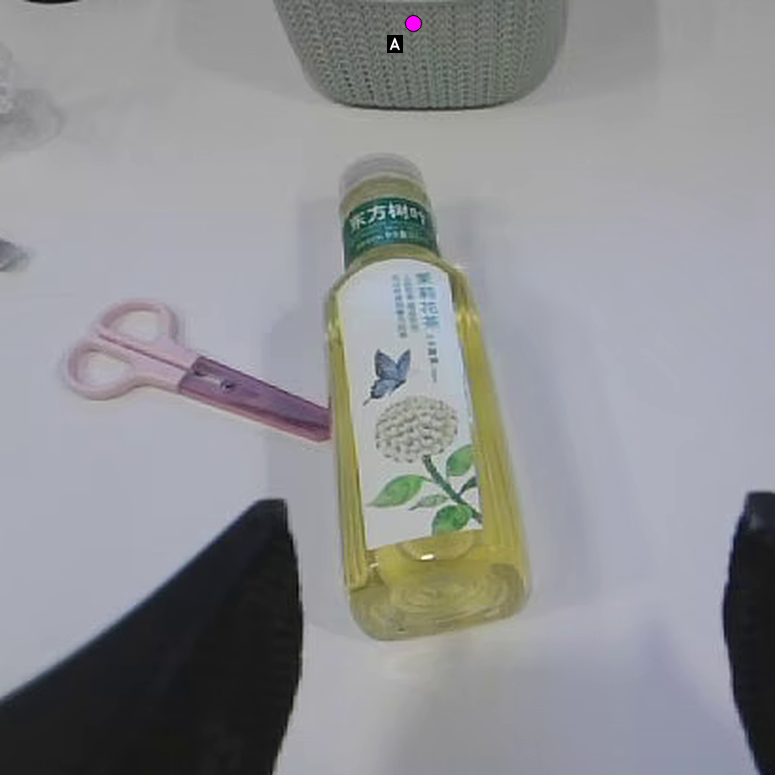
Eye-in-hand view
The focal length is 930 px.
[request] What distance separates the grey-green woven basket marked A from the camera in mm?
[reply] 445 mm
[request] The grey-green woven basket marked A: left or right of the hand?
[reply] left
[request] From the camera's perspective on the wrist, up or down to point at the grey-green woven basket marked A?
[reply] up
